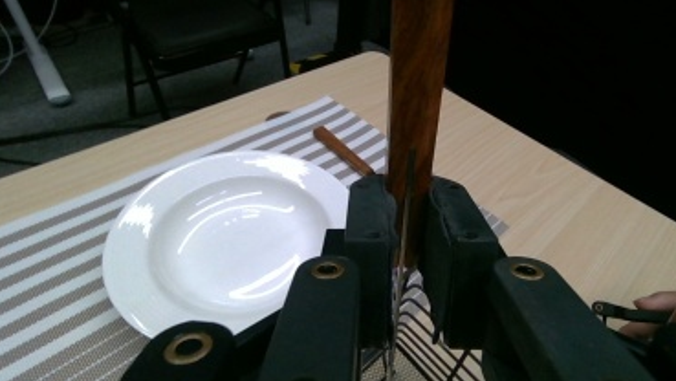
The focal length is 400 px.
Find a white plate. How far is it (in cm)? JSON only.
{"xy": [213, 235], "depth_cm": 35.9}
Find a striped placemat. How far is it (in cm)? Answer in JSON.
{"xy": [63, 345], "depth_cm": 28.8}
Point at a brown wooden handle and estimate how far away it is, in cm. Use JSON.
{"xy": [336, 145], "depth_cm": 46.5}
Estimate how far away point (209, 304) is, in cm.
31.1
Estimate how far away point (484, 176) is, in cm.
47.2
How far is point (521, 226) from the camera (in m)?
0.422
